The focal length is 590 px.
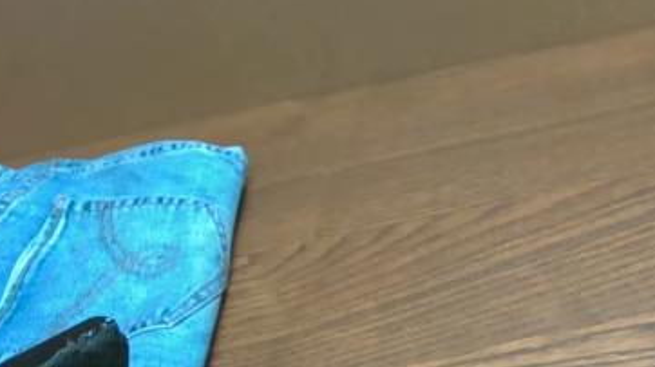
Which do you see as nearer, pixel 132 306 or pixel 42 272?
pixel 132 306

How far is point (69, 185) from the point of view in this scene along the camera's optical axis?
0.454 meters

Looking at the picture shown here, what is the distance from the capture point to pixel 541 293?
1.046 ft

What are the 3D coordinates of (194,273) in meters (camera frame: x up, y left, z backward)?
(-0.053, 0.077, -0.366)

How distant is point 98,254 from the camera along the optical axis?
0.391m

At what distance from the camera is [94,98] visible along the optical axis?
623 millimetres

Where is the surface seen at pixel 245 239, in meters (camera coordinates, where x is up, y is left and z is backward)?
(-0.039, 0.057, -0.434)

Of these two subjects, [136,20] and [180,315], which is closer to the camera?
[180,315]

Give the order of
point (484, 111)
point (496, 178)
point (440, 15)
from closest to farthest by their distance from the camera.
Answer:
point (496, 178) < point (484, 111) < point (440, 15)

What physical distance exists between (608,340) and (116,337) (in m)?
0.257

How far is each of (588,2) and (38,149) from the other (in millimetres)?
592

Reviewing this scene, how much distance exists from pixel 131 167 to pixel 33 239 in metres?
0.081

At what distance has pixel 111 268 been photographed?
0.379 metres

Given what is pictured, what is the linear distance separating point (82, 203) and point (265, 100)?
0.240 m

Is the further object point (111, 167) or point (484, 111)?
point (484, 111)

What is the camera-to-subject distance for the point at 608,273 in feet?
1.043

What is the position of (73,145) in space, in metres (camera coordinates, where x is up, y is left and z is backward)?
(0.041, 0.261, -0.650)

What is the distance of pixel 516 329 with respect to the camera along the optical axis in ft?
0.998

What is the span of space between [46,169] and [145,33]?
173 mm

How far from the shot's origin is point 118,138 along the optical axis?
0.637 metres

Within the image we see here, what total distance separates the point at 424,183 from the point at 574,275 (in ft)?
0.467

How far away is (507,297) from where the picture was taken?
0.323m

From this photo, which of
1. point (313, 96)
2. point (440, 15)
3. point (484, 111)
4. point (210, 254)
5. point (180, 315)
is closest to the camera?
point (180, 315)
